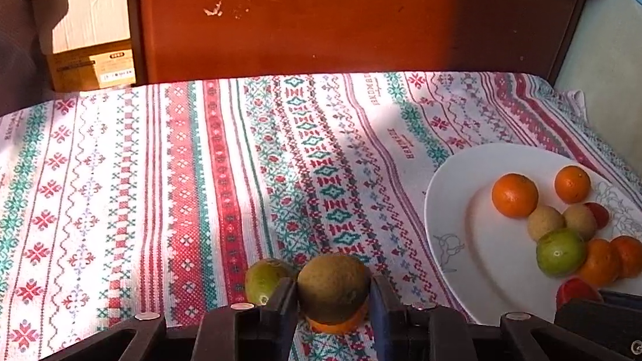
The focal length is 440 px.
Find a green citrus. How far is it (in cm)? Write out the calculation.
Position in the image: (261, 280)
Edge pixels: (245, 295), (284, 261)
Apparent size = √((284 − 245)² + (295 − 261)²) = 52 px
Real size ≈ 2.7 cm
Distance = focal length × real size ÷ apparent size = 440 × 2.7 ÷ 52 = 22.8 cm
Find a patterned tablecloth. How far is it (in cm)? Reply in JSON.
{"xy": [102, 200], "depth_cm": 25.7}
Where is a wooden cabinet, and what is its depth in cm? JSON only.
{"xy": [348, 7], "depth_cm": 35.5}
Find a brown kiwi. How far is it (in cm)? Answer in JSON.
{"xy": [332, 286], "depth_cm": 14.3}
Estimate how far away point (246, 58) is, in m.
0.364
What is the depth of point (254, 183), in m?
0.285
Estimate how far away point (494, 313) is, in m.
0.220
